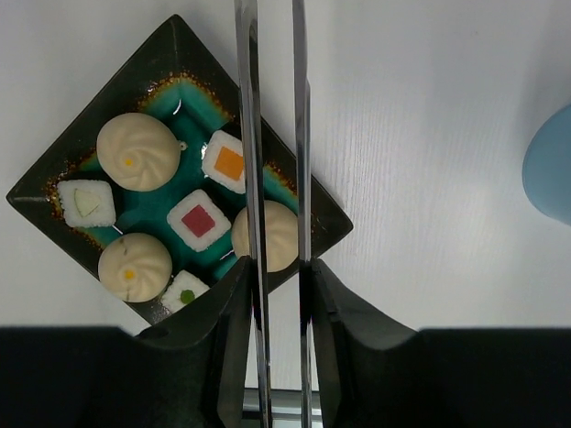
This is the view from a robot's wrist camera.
Say the depth of the dark square tray near (168, 37). Use metres. Answer: approximately 0.247 m
Between the food near (198, 220) and the dark square tray near (168, 37), how far is it? Use metres. Answer: approximately 0.132 m
How far is pixel (55, 82) from me, looking through this camera? Use metres. Answer: approximately 0.282 m
I'd like the distance from the camera to the food near (198, 220). Use metres. Answer: approximately 0.281 m
How much distance separates the camera from pixel (193, 232)? Use metres. Answer: approximately 0.285 m
Judge whether pixel (193, 82) lies more than 0.51 m away from the camera. Answer: nope
what is distance of pixel (522, 153) to the camera
Use metres. Answer: approximately 0.291 m
